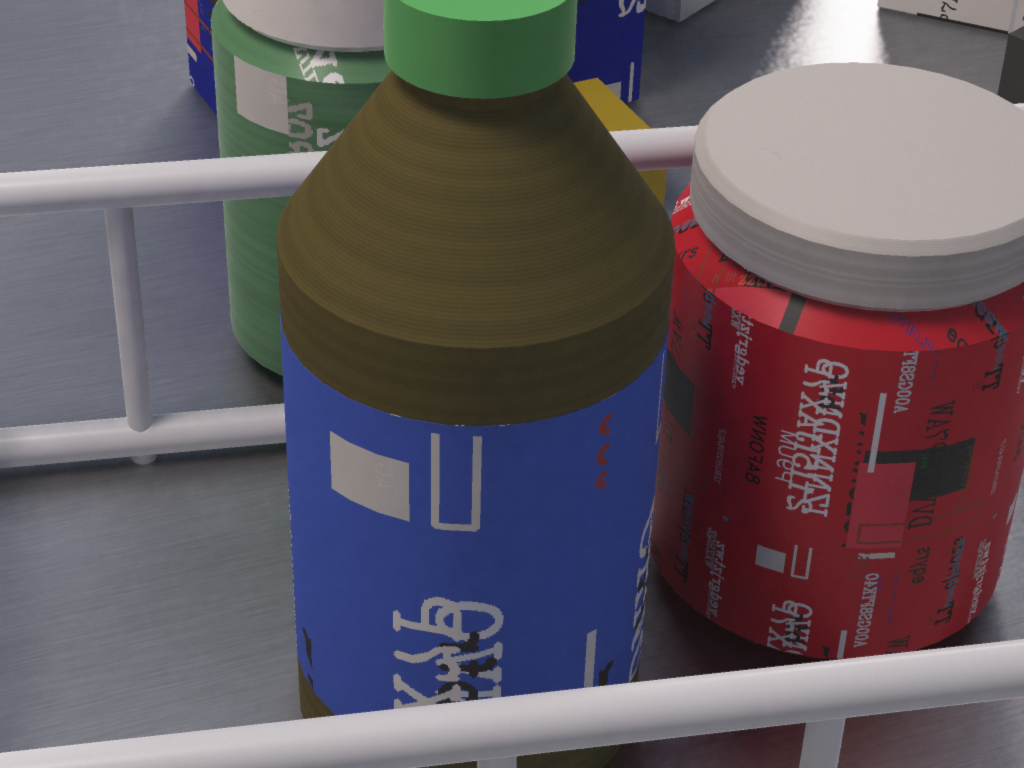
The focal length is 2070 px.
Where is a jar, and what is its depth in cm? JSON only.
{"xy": [845, 360], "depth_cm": 36.8}
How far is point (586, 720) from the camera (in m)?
0.30
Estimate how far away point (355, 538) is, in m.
0.35
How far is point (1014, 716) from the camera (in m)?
0.41
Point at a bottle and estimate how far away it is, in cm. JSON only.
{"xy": [472, 378], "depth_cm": 32.3}
